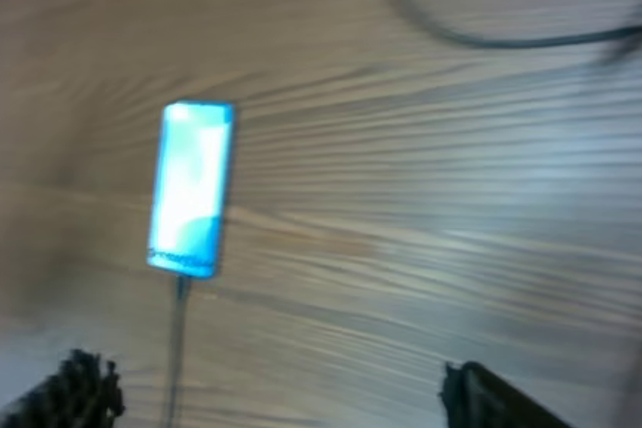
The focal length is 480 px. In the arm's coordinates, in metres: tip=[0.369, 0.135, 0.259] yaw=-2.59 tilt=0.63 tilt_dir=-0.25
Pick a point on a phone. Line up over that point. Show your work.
Phone: at (197, 120)
Where the gripper would land: (465, 263)
Error right in the image ≈ -0.231 m
Error up in the image ≈ 0.117 m
Image right, in the arm's axes = (cos(yaw), sin(yaw)) = (cos(-2.59), sin(-2.59)) = (-0.852, -0.524)
Image up, in the arm's axes = (-sin(yaw), cos(yaw)) = (0.524, -0.852)
Move = error right × image right + error up × image up = -0.231 × (-0.852, -0.524) + 0.117 × (0.524, -0.852) = (0.258, 0.021) m
Target = tip + move = (0.369, 0.135) + (0.258, 0.021) = (0.627, 0.156) m
Length of the move = √(0.258² + 0.021²) = 0.259 m
Lined up before moving (within 0.02 m)? 0.259 ≥ 0.02, so no
